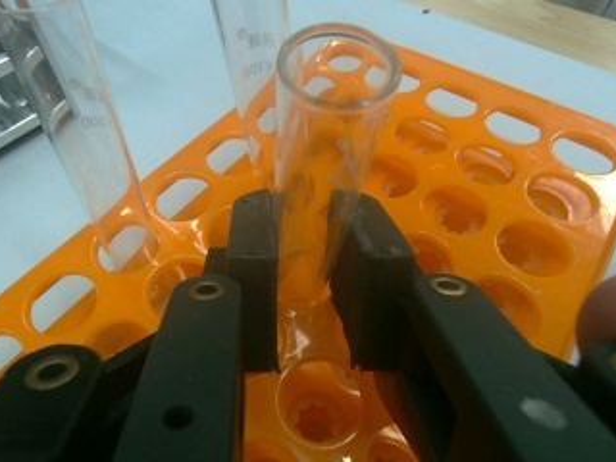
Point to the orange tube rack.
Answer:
(530, 203)

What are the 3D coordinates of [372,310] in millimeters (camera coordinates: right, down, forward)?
(12, 15, 79)

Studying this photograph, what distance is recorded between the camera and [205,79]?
0.782 feet

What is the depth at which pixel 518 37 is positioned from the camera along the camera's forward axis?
0.987 feet

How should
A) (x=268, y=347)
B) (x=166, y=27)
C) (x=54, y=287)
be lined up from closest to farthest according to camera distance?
(x=268, y=347) < (x=54, y=287) < (x=166, y=27)

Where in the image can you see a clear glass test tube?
[330, 135]

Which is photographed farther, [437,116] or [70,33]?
[437,116]

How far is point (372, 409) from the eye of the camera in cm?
8.3

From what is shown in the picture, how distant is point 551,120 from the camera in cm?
14.9

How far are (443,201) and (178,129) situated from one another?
0.14 meters

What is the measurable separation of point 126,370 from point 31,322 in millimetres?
56

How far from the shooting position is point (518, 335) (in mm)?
64

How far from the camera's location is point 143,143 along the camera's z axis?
0.681 ft

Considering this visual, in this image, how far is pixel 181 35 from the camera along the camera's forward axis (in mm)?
264

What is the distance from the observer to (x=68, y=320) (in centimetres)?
10.3

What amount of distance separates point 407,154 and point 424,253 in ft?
0.12

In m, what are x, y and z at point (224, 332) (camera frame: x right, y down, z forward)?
(-0.013, 0.015, 0.062)

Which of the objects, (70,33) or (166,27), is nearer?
(70,33)

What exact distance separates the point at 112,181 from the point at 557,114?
14.5 centimetres
